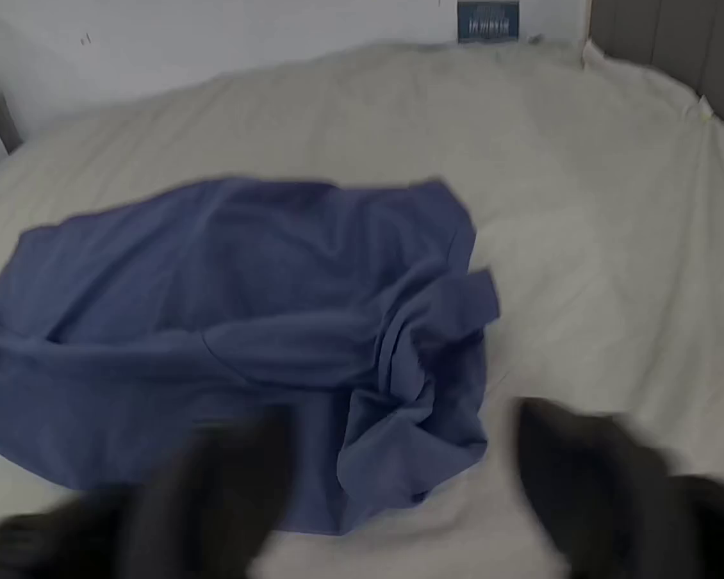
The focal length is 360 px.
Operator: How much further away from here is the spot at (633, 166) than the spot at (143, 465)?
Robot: The spot at (633, 166) is farther by 9.5cm.
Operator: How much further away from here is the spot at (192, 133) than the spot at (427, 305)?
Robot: The spot at (192, 133) is farther by 34.9cm.
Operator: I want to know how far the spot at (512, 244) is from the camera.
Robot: The depth is 28.0cm.
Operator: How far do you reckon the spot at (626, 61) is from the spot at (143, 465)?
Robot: Looks like 98.0cm.
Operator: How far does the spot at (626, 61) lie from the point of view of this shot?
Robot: It's roughly 52.1cm from the lens.
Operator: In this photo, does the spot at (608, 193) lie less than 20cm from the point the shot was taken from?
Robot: No
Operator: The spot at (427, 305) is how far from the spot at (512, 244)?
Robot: That's roughly 12.1cm.
